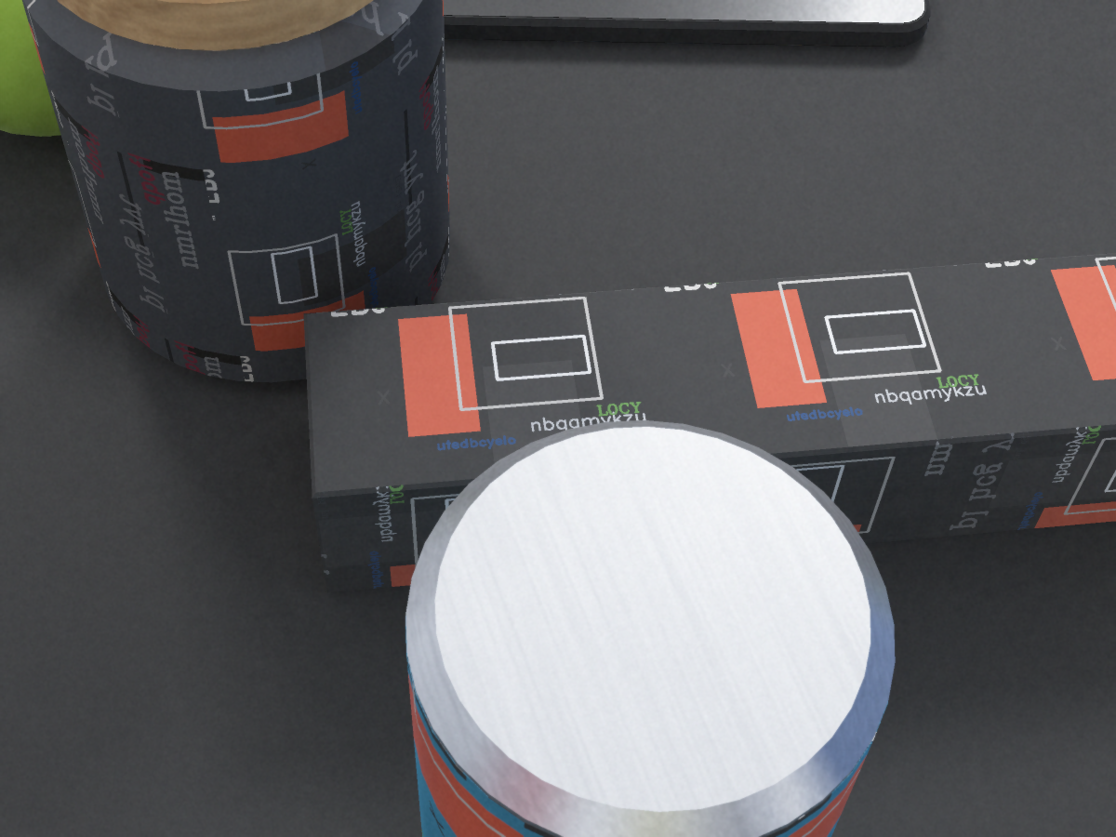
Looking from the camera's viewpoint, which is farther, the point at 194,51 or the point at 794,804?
the point at 194,51

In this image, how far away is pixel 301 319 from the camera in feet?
1.217

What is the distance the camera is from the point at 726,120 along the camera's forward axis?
1.476ft

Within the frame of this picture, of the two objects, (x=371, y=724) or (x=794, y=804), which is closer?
(x=794, y=804)

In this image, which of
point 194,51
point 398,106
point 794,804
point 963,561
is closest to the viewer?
point 794,804

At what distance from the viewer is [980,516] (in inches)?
14.55

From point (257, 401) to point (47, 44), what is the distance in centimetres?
10.0

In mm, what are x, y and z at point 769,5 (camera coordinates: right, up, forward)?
(58, 114, 465)

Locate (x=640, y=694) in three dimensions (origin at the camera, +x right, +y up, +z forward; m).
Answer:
(0.011, -0.035, 0.216)

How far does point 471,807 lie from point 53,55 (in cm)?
18.1

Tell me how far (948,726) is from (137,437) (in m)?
0.190

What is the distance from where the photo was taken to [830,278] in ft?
1.205

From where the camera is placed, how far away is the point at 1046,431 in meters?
0.346

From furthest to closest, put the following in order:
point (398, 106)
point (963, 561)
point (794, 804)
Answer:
1. point (963, 561)
2. point (398, 106)
3. point (794, 804)

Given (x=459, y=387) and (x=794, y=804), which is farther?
(x=459, y=387)

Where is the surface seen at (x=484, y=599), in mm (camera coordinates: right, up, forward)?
(-10, -24, 224)

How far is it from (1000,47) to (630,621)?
302 millimetres

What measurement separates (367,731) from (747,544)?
0.139 metres

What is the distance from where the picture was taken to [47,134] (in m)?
0.421

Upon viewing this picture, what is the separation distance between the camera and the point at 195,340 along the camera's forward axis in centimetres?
37.8

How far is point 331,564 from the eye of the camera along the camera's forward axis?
35.2 cm

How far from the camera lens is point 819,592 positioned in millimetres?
226

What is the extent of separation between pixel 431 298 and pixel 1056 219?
163mm
